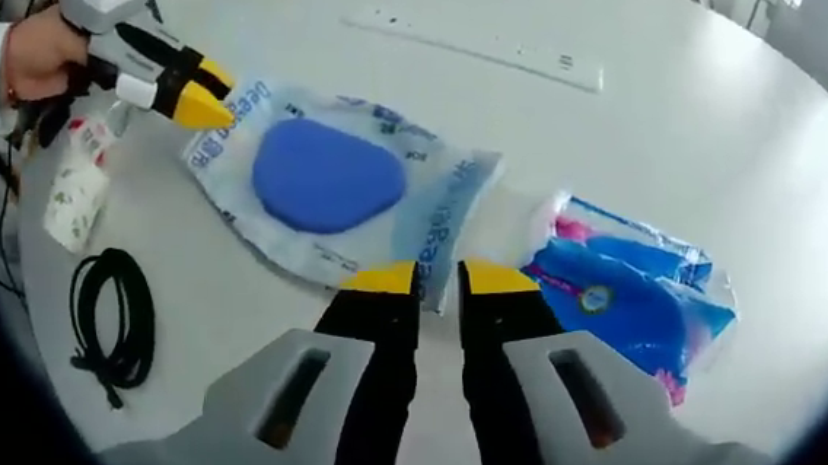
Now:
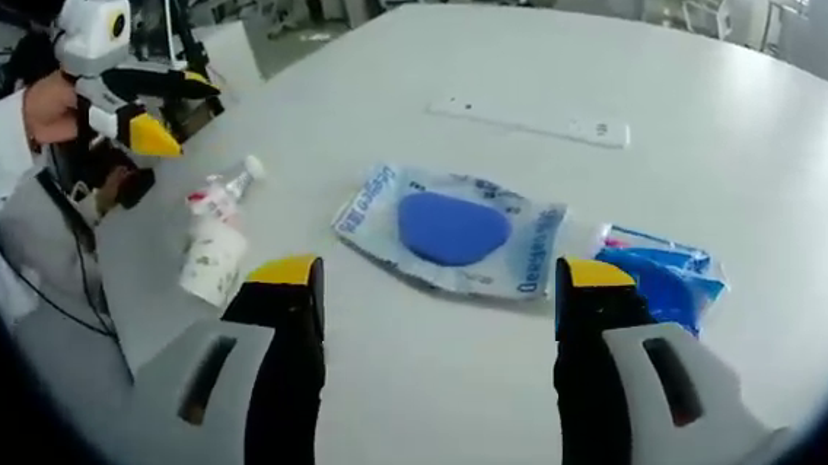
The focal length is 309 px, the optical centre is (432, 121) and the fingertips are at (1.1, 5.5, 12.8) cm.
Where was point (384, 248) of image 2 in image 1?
[230, 194]
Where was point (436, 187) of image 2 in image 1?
[318, 112]
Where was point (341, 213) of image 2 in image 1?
[197, 141]
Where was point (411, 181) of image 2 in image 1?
[288, 103]
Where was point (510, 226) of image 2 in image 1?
[408, 180]
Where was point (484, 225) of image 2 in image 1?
[370, 174]
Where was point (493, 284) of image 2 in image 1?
[359, 274]
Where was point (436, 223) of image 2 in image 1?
[303, 165]
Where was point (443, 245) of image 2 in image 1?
[304, 199]
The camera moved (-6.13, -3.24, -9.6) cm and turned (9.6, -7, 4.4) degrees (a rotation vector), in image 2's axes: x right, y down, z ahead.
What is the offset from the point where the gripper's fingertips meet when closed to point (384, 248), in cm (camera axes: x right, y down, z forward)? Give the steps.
Match in image 1: (230, 194)
Lens distortion: too large to triangulate
Depth ~ 26.6 cm
Right of the camera ~ -4.5 cm
Down from the camera ~ 11.7 cm
Offset = (right, down, depth) - fingertips = (-4.5, 11.7, 26.6) - (1.1, 5.5, 12.8) = (-5.6, 6.2, 13.8) cm
Is that point where the fingertips would close? no
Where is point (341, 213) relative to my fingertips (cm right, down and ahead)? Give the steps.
Match in image 1: (197, 141)
Lens distortion: too large to triangulate
Depth ~ 29.5 cm
Right of the camera ~ -9.3 cm
Down from the camera ~ 9.4 cm
Offset = (right, down, depth) - fingertips = (-9.3, 9.4, 29.5) - (1.1, 5.5, 12.8) = (-10.4, 3.9, 16.7) cm
Is that point where the fingertips would close? no
